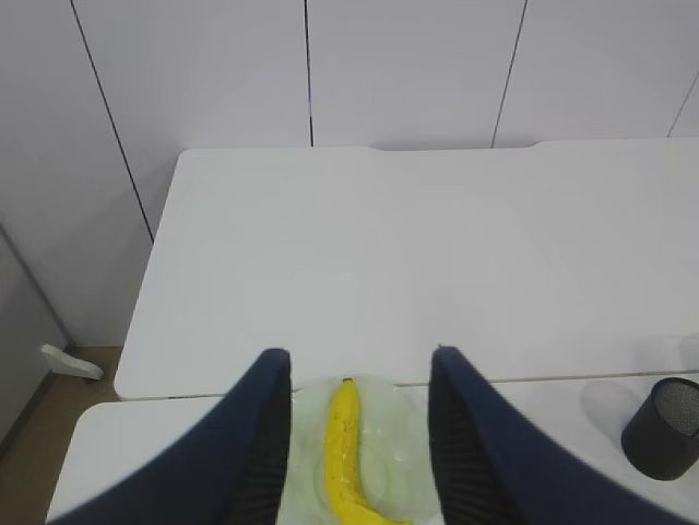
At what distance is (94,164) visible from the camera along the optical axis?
1.170m

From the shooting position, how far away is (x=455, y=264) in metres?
0.916

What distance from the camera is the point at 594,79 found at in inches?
42.88

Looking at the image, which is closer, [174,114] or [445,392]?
[445,392]

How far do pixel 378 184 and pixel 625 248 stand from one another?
1.517 feet

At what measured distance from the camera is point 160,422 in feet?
2.319

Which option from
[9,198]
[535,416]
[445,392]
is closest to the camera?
[445,392]

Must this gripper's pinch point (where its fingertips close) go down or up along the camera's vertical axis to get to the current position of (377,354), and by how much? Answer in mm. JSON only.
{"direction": "down", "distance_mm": 129}

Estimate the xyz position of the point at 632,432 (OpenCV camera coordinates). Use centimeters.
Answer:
(35.0, 23.3, 67.1)

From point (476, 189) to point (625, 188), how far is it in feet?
0.965

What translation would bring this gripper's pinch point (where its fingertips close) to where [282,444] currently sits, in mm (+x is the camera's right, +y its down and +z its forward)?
(-16, 8, -13)

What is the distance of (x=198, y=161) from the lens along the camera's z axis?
1125 mm

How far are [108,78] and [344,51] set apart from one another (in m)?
0.451

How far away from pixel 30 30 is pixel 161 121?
0.265 meters

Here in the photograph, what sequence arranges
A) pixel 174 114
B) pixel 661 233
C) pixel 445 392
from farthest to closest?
pixel 174 114, pixel 661 233, pixel 445 392

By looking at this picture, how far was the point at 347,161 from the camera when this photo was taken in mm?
1132

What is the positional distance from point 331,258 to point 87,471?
1.518 ft

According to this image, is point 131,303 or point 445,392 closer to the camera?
point 445,392

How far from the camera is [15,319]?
1408 millimetres

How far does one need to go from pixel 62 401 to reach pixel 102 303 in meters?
0.318

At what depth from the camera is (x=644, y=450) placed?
0.650 m

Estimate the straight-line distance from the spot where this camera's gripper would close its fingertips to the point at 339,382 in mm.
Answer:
618

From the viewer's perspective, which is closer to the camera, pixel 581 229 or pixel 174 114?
pixel 581 229

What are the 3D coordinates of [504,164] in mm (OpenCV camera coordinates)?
(322, -167, 1129)

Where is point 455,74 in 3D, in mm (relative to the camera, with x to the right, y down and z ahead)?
(209, -335, 1067)

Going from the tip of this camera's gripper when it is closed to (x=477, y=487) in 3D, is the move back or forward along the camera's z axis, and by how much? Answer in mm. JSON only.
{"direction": "back", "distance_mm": 39}

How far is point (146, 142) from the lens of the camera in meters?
1.137
